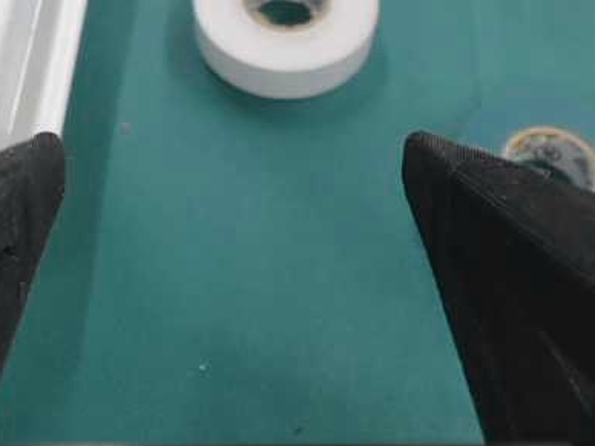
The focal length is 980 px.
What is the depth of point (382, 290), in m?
0.348
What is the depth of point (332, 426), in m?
0.319
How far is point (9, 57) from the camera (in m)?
0.403
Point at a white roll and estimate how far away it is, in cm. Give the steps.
Pixel: (285, 3)
Edges: (195, 16), (378, 16)
Size in the image = 378 − 195 = 183 px
Physical size ≈ 7.4 cm
Distance = focal length × physical size ÷ size in the image = 980 × 7.4 ÷ 183 = 39.6 cm
